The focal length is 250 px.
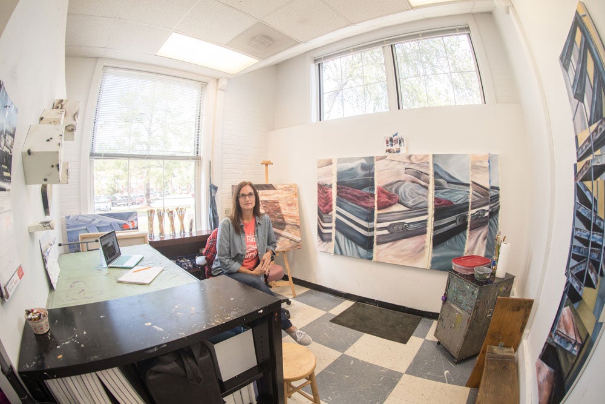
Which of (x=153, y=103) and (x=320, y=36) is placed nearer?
(x=320, y=36)

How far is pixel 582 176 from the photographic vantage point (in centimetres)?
87

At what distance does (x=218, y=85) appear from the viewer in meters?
3.62

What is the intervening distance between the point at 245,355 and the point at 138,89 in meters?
3.47

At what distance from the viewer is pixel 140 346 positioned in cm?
85

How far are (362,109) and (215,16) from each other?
200cm

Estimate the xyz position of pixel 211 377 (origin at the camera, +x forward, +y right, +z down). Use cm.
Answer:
(95, -35, 67)

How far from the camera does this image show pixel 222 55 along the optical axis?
300cm

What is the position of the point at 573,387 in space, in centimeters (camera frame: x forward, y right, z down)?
(73, 80, 55)

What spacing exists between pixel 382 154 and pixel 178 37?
2589 millimetres

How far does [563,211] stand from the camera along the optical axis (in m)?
1.14

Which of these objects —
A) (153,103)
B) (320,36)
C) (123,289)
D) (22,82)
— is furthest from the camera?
(153,103)

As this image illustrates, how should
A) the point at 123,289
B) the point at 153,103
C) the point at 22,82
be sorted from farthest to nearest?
the point at 153,103
the point at 123,289
the point at 22,82

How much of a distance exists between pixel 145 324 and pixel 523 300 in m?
2.16

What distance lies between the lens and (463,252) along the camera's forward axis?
2.59m

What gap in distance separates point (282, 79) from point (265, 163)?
5.29 ft

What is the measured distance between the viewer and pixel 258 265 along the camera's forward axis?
7.67ft

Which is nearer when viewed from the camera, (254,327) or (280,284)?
(254,327)

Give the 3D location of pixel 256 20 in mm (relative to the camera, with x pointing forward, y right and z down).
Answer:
(2336, -437, -1714)

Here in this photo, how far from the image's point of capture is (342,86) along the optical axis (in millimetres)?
3559

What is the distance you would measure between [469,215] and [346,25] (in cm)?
231

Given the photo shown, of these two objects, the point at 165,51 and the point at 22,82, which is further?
the point at 165,51

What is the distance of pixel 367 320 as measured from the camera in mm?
2768
